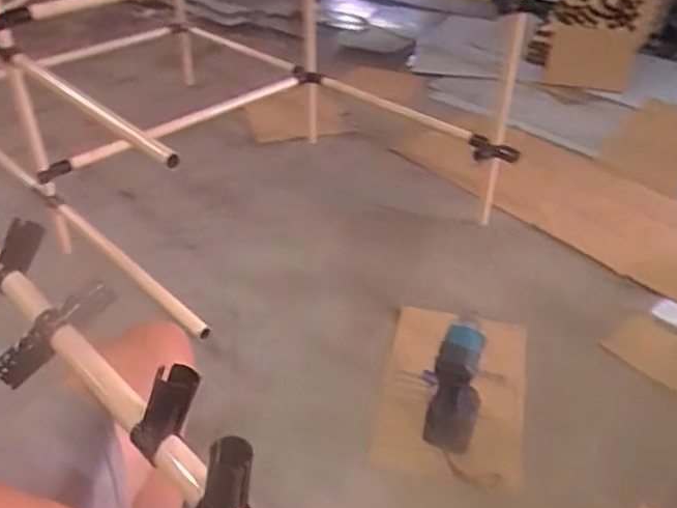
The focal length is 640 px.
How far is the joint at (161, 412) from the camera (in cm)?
52.9
